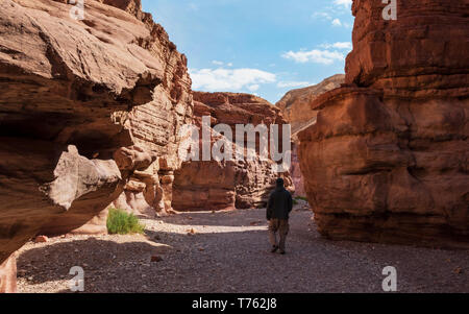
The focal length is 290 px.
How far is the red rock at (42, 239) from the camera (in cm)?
633.6
